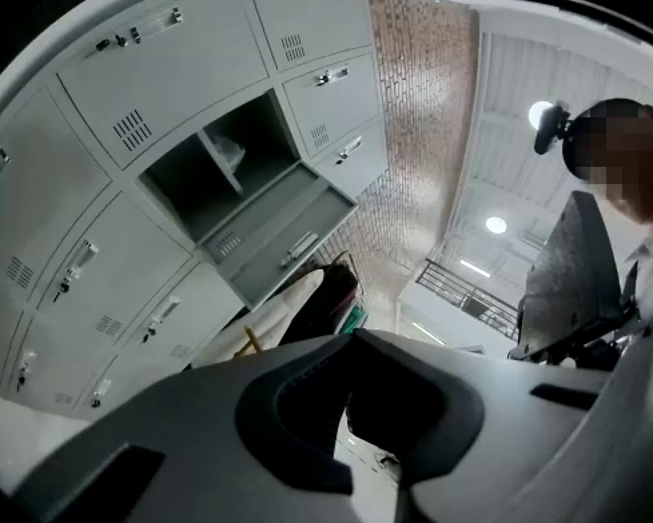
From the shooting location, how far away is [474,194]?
12.942 feet

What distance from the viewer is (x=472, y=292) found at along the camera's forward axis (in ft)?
15.094

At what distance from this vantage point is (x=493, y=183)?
3426 millimetres

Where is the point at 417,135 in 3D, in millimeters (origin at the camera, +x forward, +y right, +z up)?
(1811, 984, 1388)

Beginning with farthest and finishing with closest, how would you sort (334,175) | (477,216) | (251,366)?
1. (477,216)
2. (334,175)
3. (251,366)

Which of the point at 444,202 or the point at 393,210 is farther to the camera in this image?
the point at 444,202

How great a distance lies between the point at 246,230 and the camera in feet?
1.890

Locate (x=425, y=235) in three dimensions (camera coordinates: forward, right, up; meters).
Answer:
(3.985, 2.124, 0.534)

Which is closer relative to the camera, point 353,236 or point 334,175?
point 334,175

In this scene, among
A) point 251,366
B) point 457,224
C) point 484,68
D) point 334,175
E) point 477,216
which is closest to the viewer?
point 251,366

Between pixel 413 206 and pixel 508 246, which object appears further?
pixel 508 246

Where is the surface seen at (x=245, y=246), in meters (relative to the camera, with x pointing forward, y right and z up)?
(0.552, -0.228, 0.040)

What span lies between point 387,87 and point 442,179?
2.510 meters

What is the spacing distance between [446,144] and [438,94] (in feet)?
3.329

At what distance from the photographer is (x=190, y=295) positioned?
2.016 ft

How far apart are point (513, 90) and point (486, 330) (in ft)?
17.290

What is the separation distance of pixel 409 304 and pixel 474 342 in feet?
6.189

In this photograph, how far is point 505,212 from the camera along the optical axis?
359.0 cm

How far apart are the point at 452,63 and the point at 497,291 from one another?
5736 millimetres

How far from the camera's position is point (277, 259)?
1.817 feet

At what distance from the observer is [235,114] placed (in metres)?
0.706

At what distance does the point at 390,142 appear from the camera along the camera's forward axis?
5.177ft

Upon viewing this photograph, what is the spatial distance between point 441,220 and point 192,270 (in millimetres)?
5165
